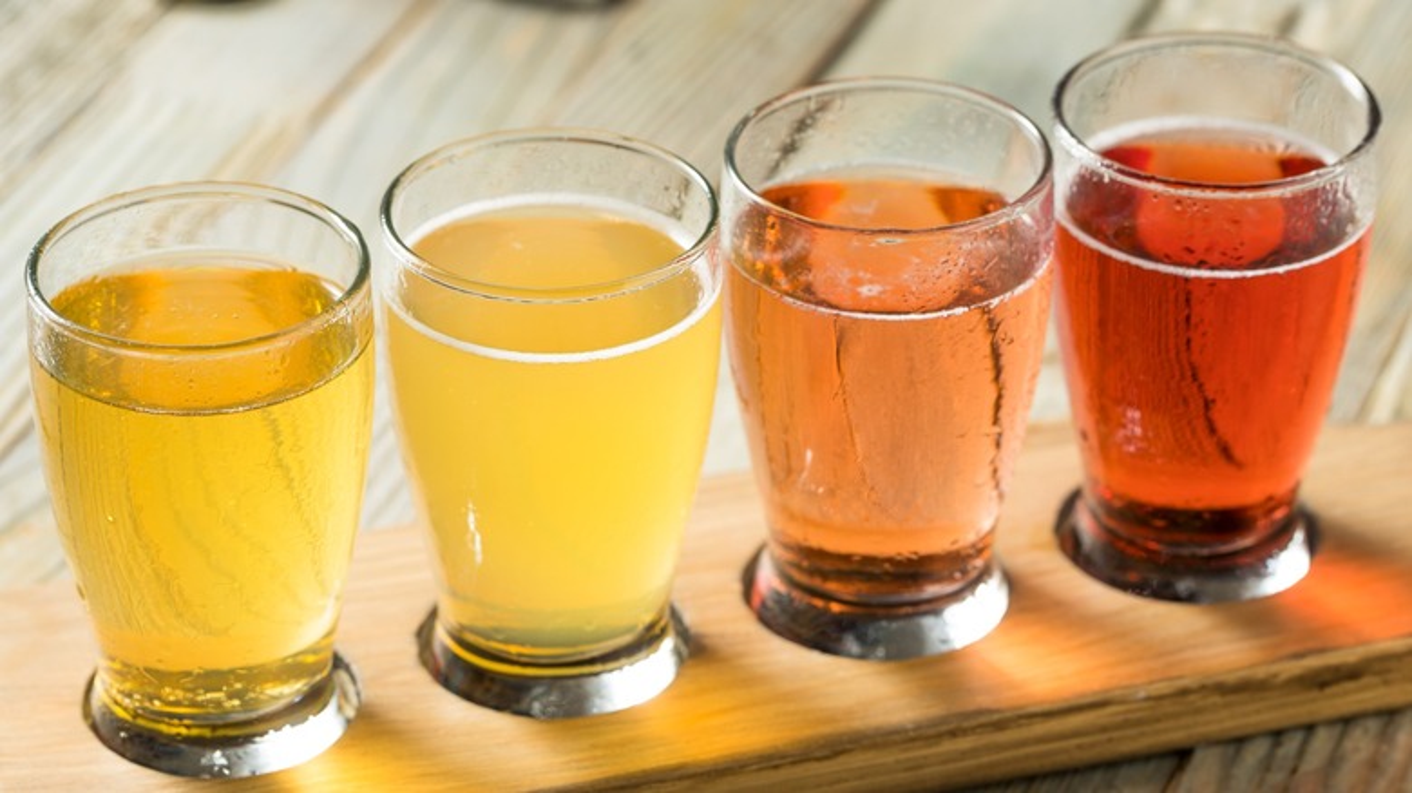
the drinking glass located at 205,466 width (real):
2.2 inches.
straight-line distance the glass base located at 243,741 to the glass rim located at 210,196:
3.9 inches.
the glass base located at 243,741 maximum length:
1.8 inches.
